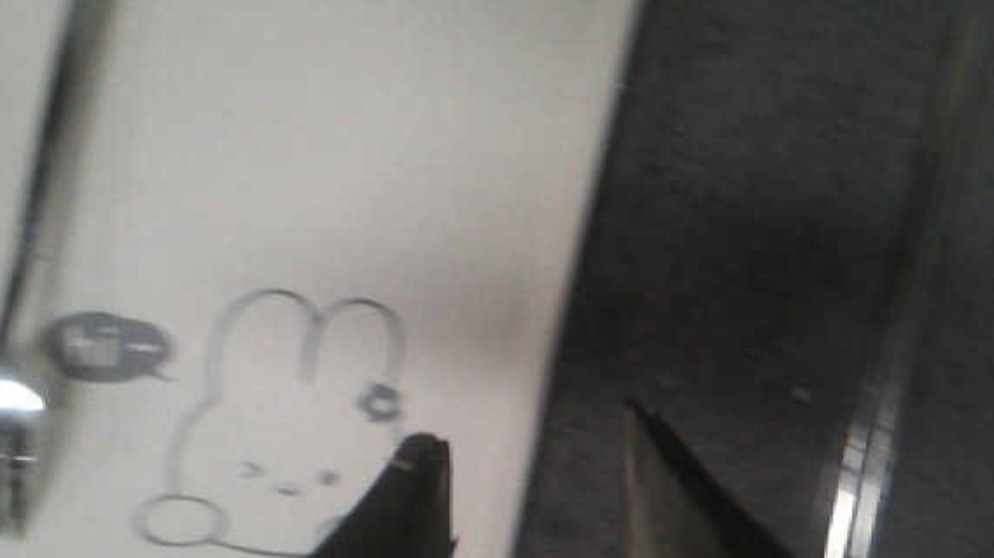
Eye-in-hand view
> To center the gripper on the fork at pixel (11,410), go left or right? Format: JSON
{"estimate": "left"}
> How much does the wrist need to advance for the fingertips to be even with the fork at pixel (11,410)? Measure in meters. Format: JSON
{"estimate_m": 0.094}
